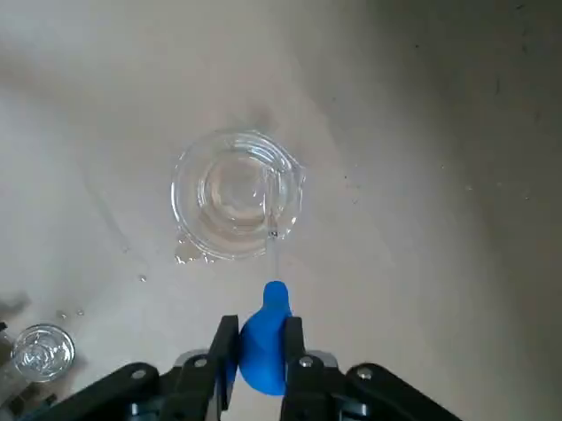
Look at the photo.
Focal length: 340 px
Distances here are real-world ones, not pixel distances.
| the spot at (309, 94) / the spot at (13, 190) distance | 312 millimetres. |
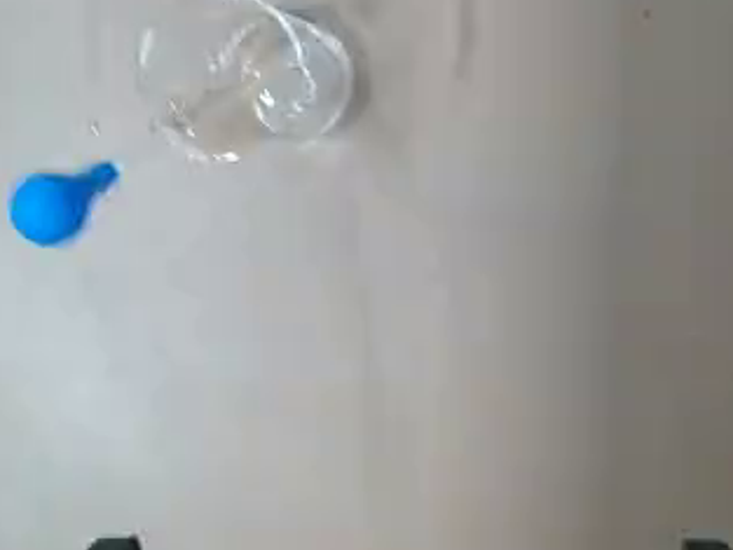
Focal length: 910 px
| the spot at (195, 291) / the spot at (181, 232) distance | 41 millimetres. |
